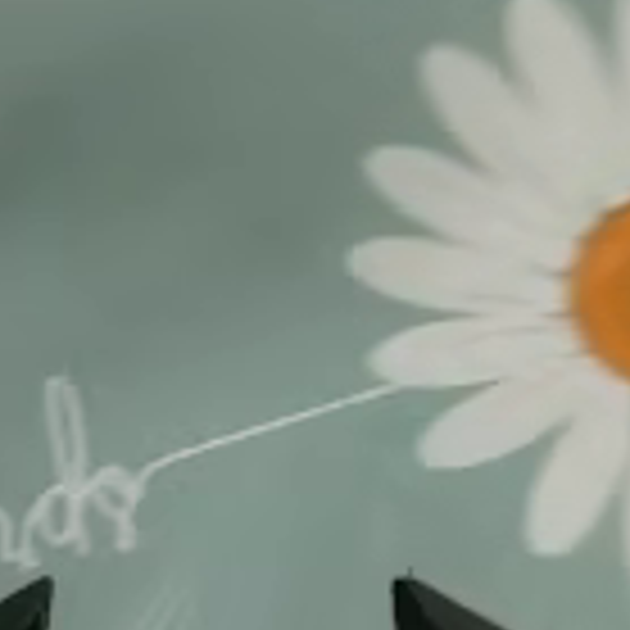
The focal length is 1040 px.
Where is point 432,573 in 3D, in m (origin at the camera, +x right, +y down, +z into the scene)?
(0.028, 0.060, 0.242)

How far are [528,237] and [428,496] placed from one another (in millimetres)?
62

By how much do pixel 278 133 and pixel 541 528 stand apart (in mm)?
104

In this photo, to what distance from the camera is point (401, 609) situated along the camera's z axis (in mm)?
189

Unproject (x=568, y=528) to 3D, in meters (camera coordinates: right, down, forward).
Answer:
(0.056, 0.047, 0.232)

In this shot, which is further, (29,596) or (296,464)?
(296,464)

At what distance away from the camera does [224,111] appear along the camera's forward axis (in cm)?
23.0

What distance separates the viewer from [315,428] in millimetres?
241

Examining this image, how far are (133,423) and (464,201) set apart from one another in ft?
0.308

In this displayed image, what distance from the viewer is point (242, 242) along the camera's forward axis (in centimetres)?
23.6

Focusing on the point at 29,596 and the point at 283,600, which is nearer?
the point at 29,596

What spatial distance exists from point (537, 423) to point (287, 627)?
0.080 meters

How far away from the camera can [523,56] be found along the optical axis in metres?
0.216

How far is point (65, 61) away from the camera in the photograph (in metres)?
0.233

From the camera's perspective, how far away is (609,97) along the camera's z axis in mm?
215

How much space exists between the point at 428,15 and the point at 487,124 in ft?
0.081

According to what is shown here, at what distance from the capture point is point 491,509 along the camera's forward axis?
0.235m

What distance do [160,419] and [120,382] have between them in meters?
0.013

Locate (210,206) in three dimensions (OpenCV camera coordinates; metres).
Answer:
(-0.023, -0.024, 0.235)

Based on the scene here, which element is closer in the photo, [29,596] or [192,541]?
[29,596]

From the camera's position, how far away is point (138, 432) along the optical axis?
25.1 cm
